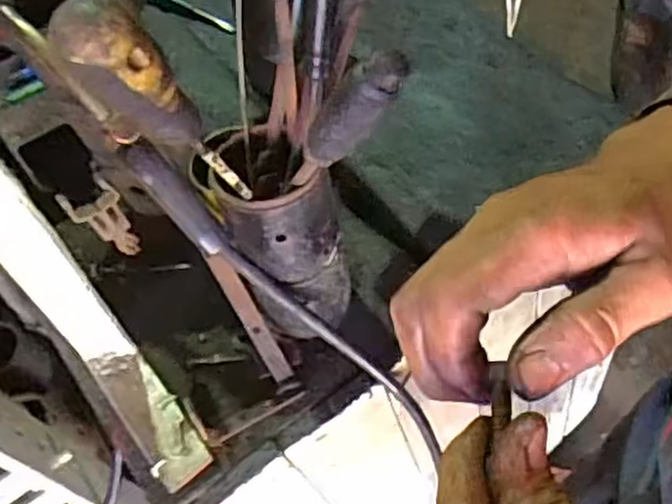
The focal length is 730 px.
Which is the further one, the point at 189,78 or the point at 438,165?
the point at 189,78

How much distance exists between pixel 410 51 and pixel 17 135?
1.338ft

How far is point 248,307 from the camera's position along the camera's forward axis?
59.7cm

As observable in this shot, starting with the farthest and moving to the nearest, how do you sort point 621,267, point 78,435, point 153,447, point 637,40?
point 78,435 → point 637,40 → point 153,447 → point 621,267

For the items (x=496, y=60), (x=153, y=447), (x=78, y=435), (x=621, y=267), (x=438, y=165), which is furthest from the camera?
(x=78, y=435)

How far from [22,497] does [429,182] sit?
60.9cm

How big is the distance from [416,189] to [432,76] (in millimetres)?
163

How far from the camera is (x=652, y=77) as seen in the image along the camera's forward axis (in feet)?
3.110

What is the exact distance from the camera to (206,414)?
61.2 centimetres

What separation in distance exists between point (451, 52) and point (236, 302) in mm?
408

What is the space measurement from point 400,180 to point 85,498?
1.977 feet

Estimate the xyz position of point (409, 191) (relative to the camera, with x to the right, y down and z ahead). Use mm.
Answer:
(73, -60, 716)

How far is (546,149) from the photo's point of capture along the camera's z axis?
730 millimetres

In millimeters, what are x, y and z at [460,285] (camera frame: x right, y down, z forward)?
(42, 11, 241)

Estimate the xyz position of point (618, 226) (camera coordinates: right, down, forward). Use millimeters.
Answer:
(100, -9, 247)

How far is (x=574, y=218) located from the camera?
9.63 inches

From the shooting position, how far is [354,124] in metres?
0.423

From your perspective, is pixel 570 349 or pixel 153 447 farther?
pixel 153 447

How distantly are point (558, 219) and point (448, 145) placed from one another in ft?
1.700

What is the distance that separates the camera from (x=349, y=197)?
0.709m

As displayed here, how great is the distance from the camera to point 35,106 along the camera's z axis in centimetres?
69.4

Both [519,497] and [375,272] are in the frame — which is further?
[375,272]

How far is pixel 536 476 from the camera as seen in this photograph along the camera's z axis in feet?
0.743
